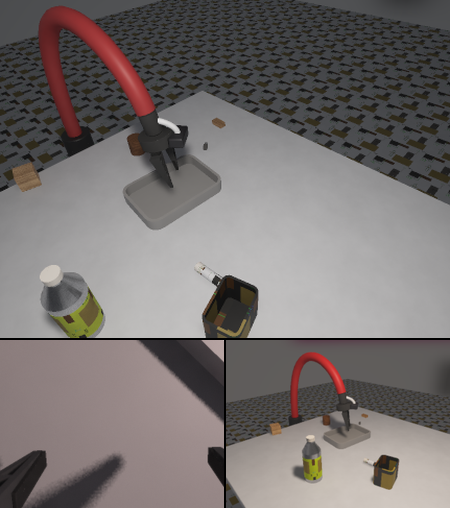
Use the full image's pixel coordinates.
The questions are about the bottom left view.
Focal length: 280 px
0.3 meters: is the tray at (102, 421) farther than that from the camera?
no
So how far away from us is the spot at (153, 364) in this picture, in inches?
6.4
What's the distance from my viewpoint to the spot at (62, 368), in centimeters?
16.2
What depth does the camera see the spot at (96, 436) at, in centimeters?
16.6
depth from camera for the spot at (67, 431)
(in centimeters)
16.6
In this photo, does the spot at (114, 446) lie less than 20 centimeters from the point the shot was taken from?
yes
